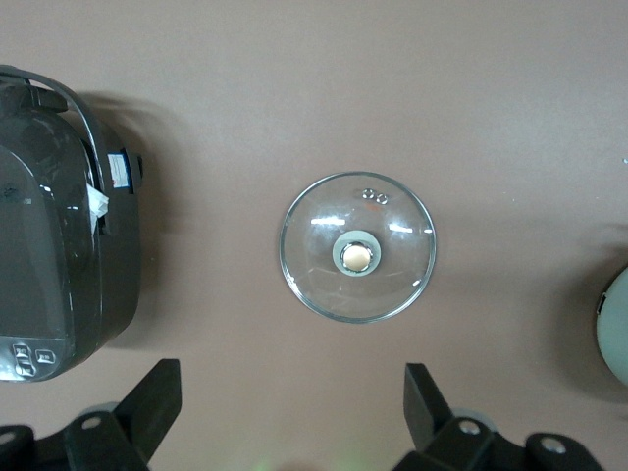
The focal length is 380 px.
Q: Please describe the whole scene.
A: A round glass lid with a pale knob lies on a plain beige surface, seen from above. A dark rice cooker with a handle is partly in view on the left, and a pale green rounded object is cut off at the right edge. Two black gripper fingers reach in from the bottom.
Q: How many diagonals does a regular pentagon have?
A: A regular pentagon has five diagonals.
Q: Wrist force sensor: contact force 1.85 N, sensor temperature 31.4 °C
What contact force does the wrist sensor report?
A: The wrist sensor reports a contact force of 1.85 N.
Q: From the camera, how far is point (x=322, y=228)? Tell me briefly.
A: The camera is 59.1cm from point (x=322, y=228).
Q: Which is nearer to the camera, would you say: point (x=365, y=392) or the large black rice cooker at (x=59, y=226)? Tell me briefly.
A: Closer: the large black rice cooker at (x=59, y=226)
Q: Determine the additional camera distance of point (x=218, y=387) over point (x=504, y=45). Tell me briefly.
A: Looks like 13.3cm.
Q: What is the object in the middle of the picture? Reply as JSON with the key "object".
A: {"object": "clear glass lid"}
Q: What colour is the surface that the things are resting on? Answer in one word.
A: Beige
